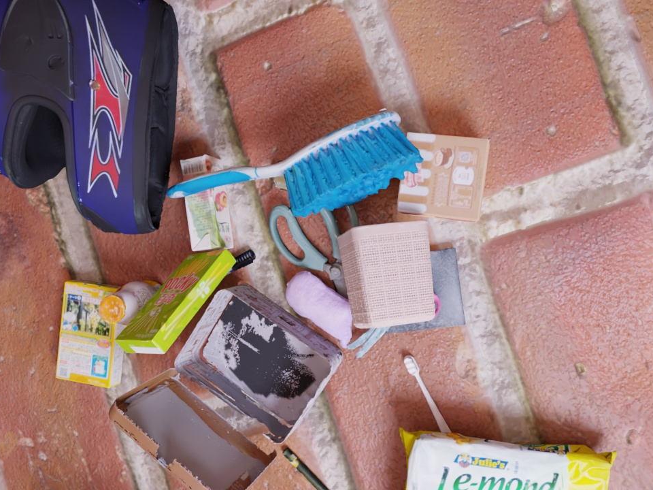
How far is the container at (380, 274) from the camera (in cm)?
71.2
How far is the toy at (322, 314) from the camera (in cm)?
79.1
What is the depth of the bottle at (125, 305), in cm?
81.7
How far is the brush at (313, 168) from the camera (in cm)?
73.6
